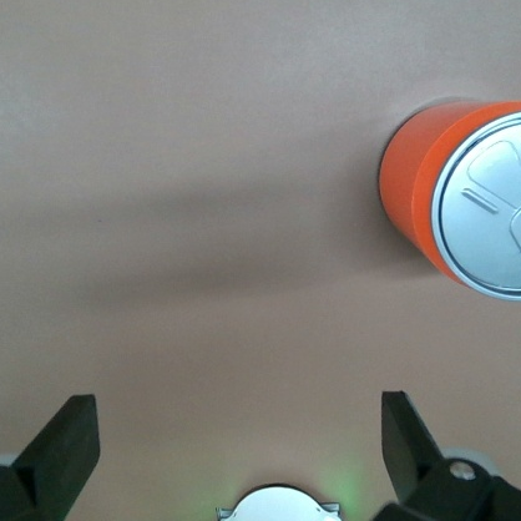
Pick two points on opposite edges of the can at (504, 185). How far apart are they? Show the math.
Actual span: about 16.9 cm
Endpoints: (504, 102), (504, 298)
Apparent span = 298 - 102 = 196 px
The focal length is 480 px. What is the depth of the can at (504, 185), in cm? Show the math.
Depth = focal length * actual span / apparent span = 480 * 16.9 / 196 = 41.4 cm
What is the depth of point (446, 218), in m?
0.410
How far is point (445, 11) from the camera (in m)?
0.559
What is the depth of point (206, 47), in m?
0.579
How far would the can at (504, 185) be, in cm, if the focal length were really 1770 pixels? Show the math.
Depth = focal length * actual span / apparent span = 1770 * 16.9 / 196 = 152.6 cm
